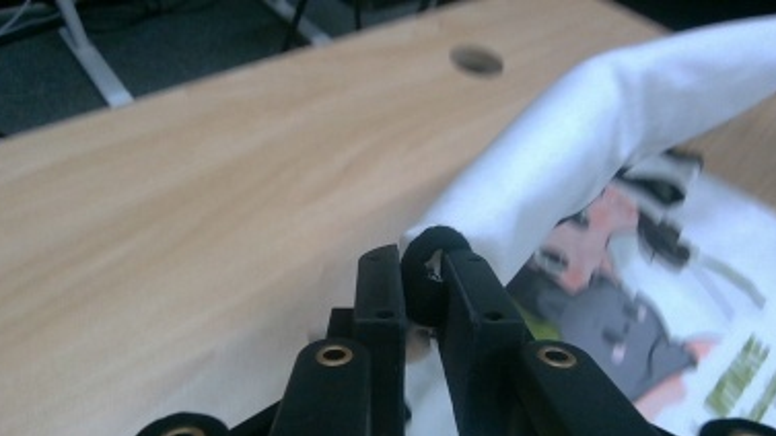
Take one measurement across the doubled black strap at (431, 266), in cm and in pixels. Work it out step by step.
Real size ≈ 2.5 cm
Edge pixels: (412, 320), (445, 227)
Size in pixels = √((445 - 412)² + (320 - 227)²) = 99 px
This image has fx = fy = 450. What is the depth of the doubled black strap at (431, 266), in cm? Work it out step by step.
Depth = focal length × real size / size in pixels = 450 × 2.5 / 99 = 11.4 cm
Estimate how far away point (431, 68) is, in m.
0.38
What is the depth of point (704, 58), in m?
0.17
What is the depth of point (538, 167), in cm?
14.9
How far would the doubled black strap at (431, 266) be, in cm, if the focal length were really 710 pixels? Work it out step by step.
Depth = focal length × real size / size in pixels = 710 × 2.5 / 99 = 17.9 cm
